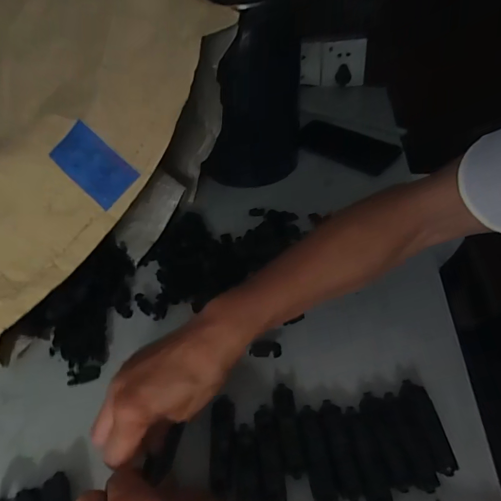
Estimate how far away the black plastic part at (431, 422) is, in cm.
31.9
